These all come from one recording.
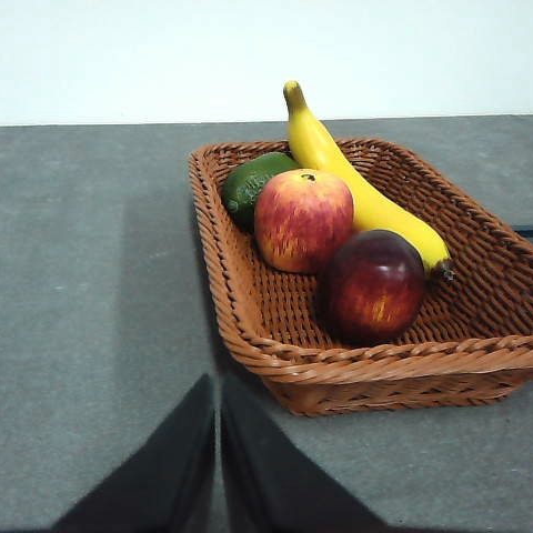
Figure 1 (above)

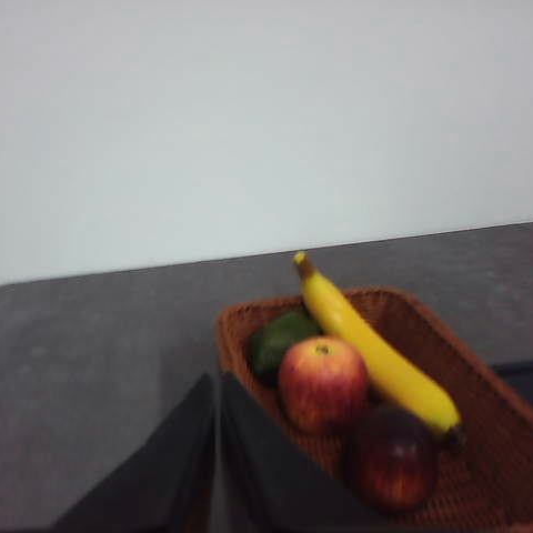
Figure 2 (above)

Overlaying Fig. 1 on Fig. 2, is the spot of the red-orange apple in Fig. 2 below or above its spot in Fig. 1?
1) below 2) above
1
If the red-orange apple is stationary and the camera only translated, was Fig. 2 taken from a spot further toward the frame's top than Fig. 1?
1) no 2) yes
2
